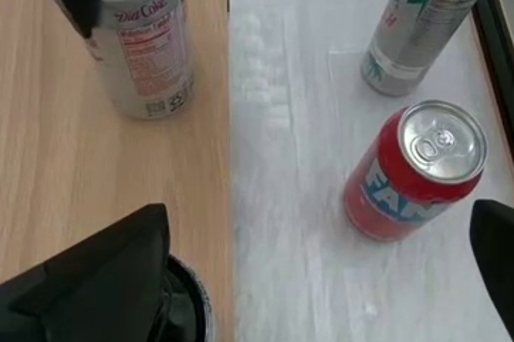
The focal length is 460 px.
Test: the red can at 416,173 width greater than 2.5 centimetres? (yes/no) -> yes
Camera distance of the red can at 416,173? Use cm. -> About 26.2 centimetres.
